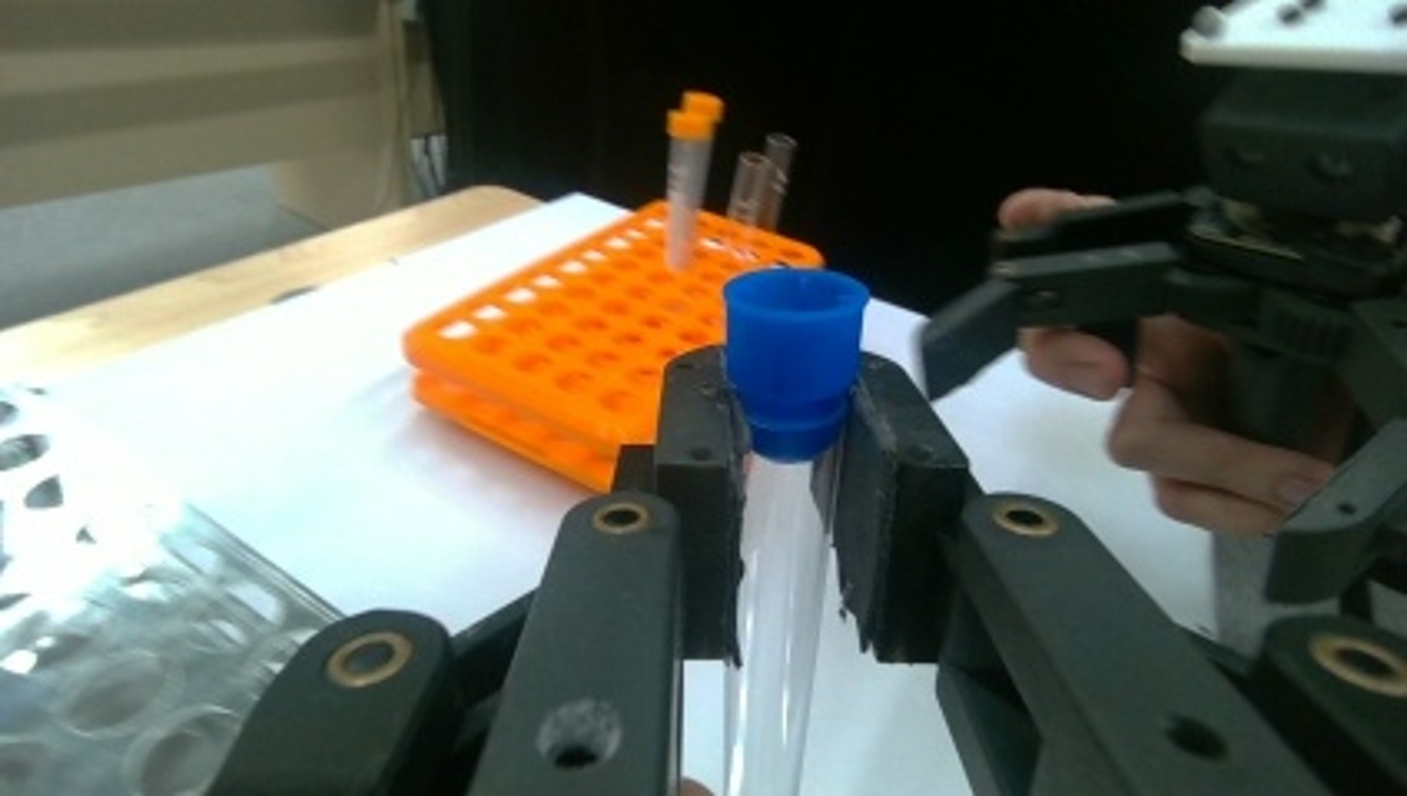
(1) Before I pick it up, is the blue cap wider than 3.3 cm?
Solution: No
(2) Where along the depth axis is the blue cap, counting from the camera?
Solution: 9.3 cm
